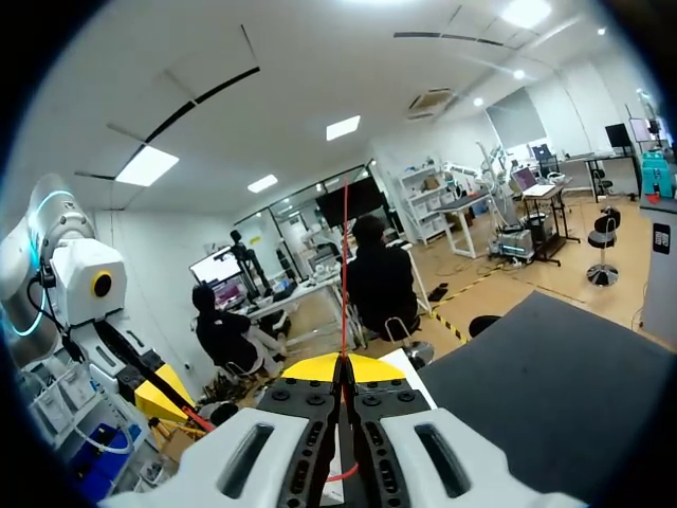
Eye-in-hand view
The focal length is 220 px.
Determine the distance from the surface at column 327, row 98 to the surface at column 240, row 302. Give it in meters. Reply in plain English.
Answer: Between the surface at column 327, row 98 and the surface at column 240, row 302, the distance is 2.62 metres.
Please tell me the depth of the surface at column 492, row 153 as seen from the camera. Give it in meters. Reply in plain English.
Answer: The surface at column 492, row 153 lies at roughly 2.38 metres from the camera.
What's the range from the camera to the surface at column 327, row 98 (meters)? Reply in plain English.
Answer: Looking through the camera, the surface at column 327, row 98 is about 2.24 metres away.
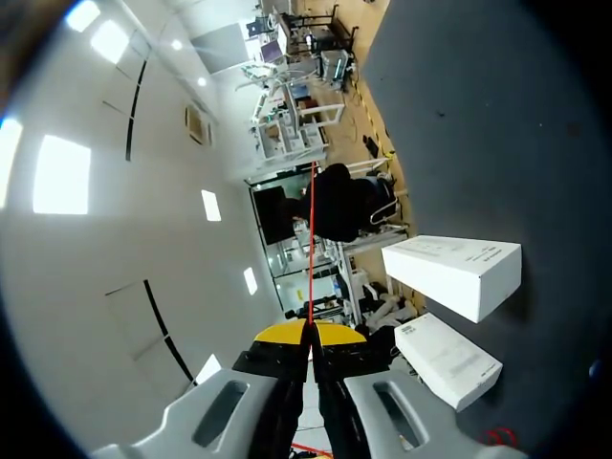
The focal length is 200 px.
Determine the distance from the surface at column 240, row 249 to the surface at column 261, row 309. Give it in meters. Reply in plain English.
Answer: Between the surface at column 240, row 249 and the surface at column 261, row 309, the distance is 1.66 metres.
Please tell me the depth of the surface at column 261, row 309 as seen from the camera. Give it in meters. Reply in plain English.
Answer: The surface at column 261, row 309 lies at roughly 4.85 metres from the camera.
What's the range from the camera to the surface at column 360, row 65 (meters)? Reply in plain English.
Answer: Looking through the camera, the surface at column 360, row 65 is about 1.57 metres away.
